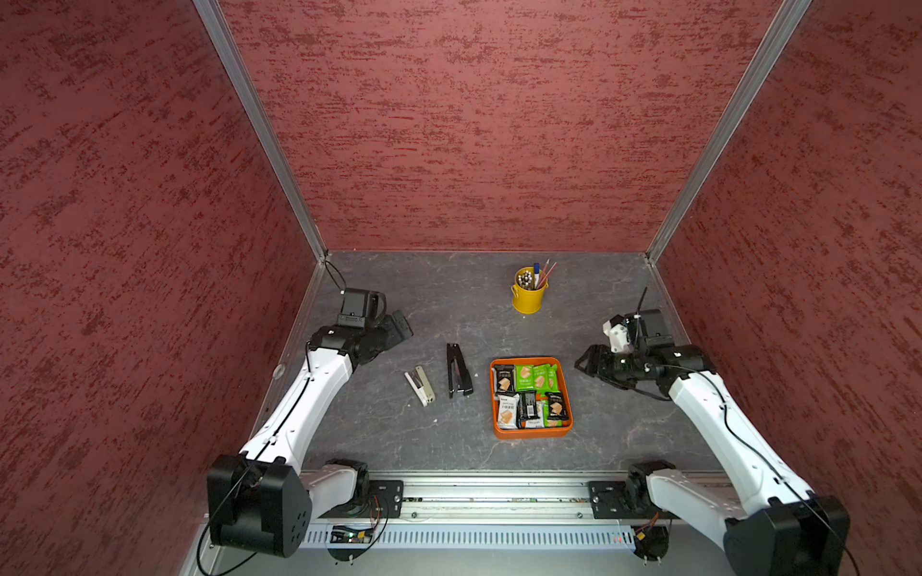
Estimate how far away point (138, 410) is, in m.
0.583
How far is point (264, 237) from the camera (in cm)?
93.8
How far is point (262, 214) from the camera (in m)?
0.934
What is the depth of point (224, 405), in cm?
79.3
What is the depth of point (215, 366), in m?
0.761
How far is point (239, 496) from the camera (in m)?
0.432
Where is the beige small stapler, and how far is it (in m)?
(423, 390), 0.889 m
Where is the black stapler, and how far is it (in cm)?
(459, 381), 90.8 cm
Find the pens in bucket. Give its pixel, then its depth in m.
(535, 278), 1.040 m
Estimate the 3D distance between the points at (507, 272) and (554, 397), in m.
0.457
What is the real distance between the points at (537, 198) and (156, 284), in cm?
94.7
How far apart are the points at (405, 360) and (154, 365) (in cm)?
52.2
